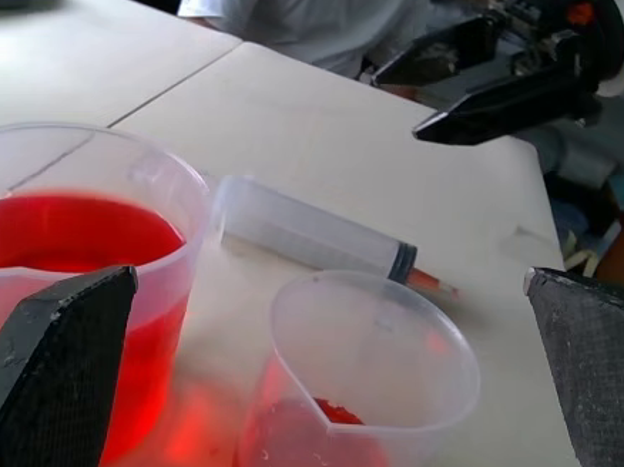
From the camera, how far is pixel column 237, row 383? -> 266 mm.
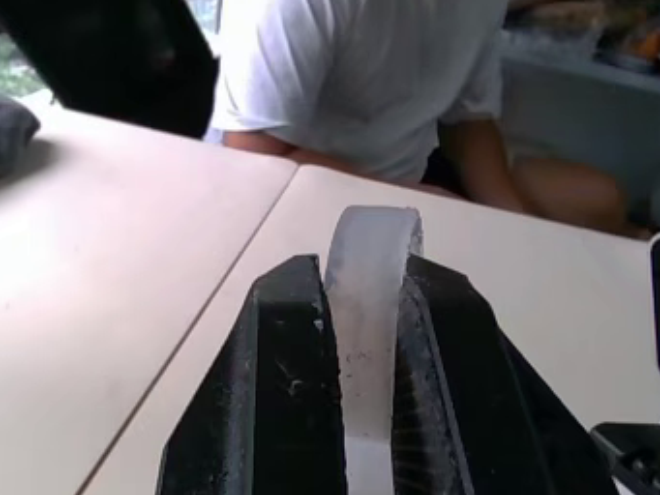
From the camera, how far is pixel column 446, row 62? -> 1057 mm.
